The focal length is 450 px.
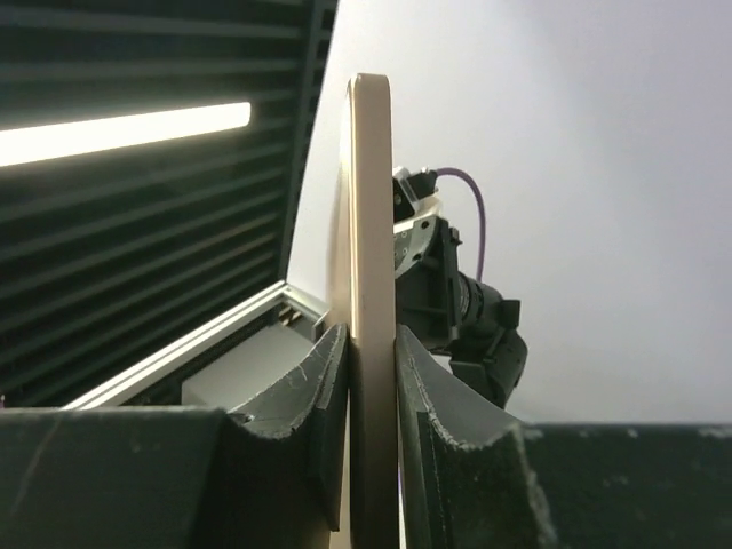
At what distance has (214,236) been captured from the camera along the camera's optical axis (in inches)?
104.27

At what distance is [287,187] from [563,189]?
2.51 metres

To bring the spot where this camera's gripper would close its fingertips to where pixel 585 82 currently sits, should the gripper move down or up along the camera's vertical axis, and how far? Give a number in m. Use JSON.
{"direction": "up", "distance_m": 0.275}

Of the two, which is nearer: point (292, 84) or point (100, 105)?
point (100, 105)

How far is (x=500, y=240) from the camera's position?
72.2 centimetres

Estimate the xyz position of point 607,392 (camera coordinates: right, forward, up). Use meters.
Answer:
(0.388, 0.742, -0.185)

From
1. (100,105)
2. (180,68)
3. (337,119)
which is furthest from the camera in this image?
(180,68)

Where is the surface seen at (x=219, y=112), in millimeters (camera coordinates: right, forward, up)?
(-735, 2106, 796)

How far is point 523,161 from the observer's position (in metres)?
0.66

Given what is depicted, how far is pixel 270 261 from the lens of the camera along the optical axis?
124.72 inches

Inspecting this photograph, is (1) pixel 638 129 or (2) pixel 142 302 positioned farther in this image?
(2) pixel 142 302

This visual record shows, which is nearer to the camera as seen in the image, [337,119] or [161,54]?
[337,119]

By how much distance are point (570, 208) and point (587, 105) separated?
14.1cm

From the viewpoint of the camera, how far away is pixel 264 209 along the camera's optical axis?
2928 millimetres

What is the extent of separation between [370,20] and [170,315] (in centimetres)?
248.7

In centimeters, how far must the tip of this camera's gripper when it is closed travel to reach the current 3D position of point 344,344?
2.6

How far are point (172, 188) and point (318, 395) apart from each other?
248.2 cm

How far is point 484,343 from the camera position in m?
0.43

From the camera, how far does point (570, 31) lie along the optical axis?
0.56 meters

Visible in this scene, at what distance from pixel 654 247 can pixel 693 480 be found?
69.5cm

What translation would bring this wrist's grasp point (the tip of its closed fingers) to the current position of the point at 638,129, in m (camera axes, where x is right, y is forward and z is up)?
(0.340, 0.421, 0.213)

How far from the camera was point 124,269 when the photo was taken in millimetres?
2272

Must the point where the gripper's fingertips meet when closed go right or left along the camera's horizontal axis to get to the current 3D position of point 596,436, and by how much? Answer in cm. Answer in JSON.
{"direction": "right", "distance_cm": 1.8}

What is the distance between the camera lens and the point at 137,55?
1829 millimetres

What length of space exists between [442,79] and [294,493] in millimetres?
696

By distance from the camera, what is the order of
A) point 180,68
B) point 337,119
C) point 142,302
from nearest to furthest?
point 337,119 < point 180,68 < point 142,302

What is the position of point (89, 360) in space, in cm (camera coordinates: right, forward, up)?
(-153.1, 238.9, -42.5)
